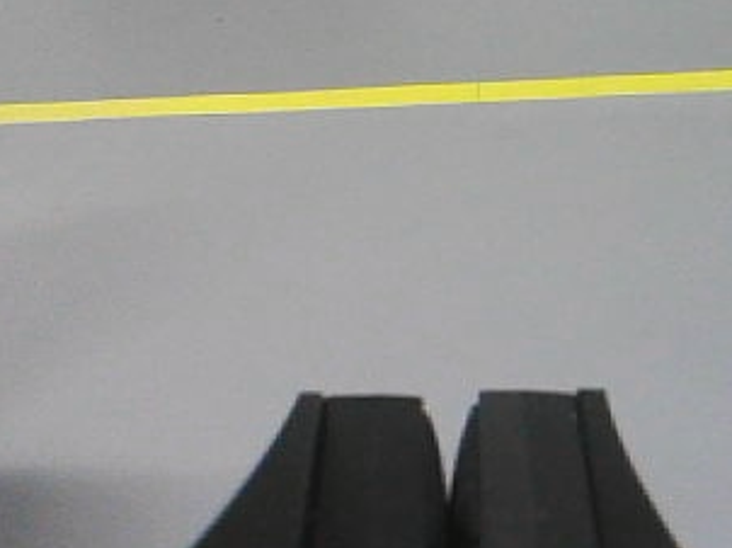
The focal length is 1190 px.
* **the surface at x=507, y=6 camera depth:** 6 feet
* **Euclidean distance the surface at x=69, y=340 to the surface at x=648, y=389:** 2 feet
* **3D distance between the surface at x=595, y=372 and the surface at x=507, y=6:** 3 feet
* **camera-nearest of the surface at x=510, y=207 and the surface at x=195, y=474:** the surface at x=195, y=474
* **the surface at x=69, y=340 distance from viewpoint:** 5 feet
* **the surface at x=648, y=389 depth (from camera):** 4 feet
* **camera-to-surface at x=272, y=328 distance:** 5 feet
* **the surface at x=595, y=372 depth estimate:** 4 feet
